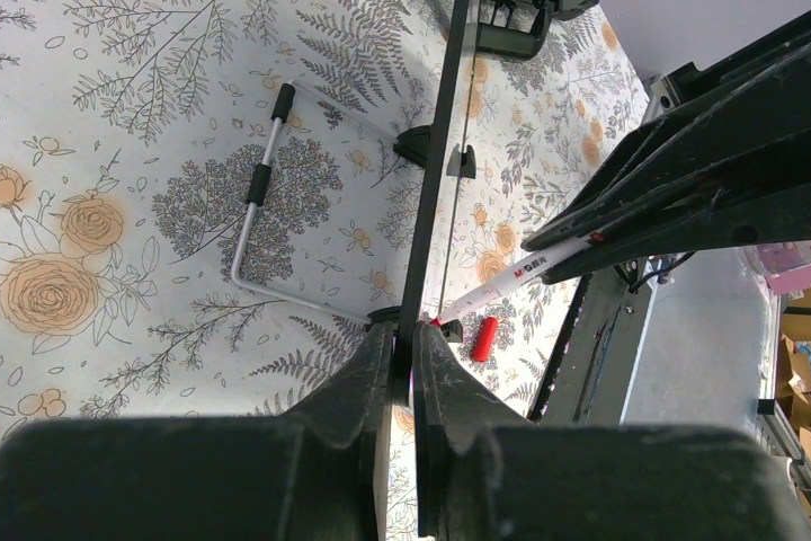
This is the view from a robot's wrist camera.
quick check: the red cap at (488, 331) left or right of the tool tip right
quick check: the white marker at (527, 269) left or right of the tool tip right
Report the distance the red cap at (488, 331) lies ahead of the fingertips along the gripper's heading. about 15.0 centimetres
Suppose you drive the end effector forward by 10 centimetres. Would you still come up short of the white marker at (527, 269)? no
